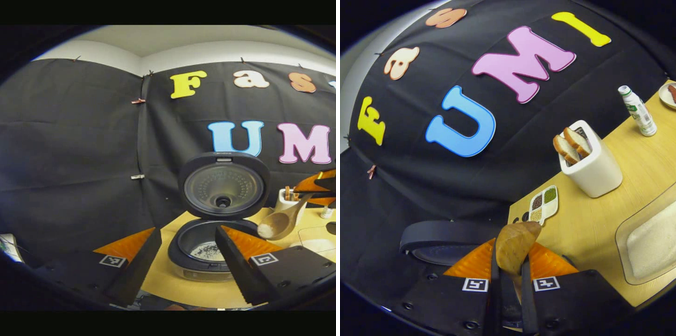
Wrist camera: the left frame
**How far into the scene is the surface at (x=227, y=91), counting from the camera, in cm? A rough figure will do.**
About 77 centimetres.

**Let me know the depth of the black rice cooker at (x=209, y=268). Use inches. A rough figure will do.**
About 9 inches.

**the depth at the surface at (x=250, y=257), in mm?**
About 68 millimetres.

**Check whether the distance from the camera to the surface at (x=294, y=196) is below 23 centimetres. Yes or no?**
No.

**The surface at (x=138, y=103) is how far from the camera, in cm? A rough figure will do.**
About 110 centimetres.

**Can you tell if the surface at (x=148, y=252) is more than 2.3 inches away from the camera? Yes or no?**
Yes.

